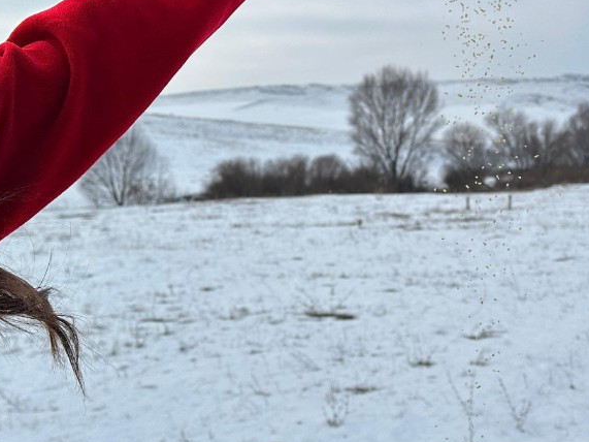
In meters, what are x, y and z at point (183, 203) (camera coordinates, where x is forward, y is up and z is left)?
(31.04, 0.70, 4.59)

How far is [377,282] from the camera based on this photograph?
11.2 m

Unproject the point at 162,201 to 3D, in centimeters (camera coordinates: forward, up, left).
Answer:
(3594, 91, 630)

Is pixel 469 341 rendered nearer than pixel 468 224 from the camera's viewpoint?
Yes

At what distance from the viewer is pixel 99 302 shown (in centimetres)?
1039

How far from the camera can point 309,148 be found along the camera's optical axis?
65.8 m

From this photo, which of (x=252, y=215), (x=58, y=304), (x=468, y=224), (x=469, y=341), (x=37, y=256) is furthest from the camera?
(x=252, y=215)

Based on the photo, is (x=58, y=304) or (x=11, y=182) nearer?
(x=11, y=182)

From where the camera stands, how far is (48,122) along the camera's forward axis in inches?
51.2

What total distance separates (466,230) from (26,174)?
16.3 m

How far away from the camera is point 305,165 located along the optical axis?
3703 centimetres

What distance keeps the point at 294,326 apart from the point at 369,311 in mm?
1162

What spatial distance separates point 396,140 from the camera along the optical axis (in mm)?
22395

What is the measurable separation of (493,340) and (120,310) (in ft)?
16.0

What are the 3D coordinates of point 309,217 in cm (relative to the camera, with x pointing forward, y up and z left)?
(2253, 11, -49)

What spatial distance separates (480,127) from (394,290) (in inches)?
259

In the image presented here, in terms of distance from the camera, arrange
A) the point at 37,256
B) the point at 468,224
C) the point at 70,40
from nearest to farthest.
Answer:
the point at 70,40, the point at 37,256, the point at 468,224

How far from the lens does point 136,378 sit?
6.85 metres

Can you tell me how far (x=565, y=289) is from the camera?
10193 mm

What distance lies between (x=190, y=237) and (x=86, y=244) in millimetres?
2423

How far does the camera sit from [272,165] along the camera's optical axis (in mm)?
37558

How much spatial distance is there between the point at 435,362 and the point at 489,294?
3.39 m

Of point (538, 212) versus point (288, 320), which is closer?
point (288, 320)
